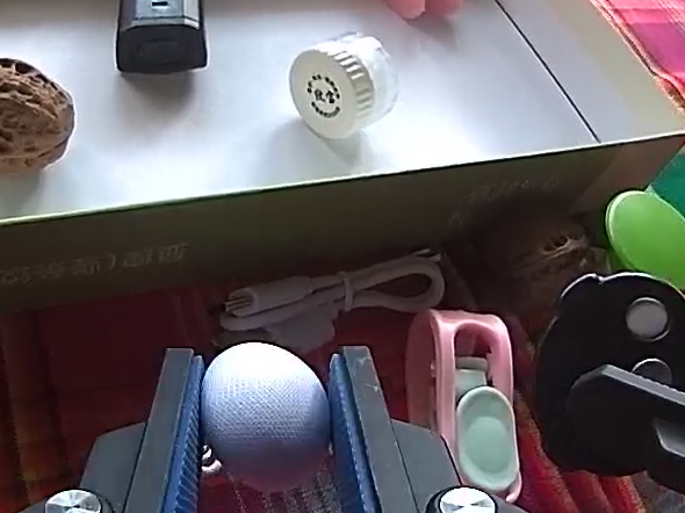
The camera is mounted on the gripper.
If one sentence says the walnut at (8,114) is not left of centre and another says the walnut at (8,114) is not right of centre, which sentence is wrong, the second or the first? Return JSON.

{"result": "the first"}

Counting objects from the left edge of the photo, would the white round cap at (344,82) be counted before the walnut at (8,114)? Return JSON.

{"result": "no"}

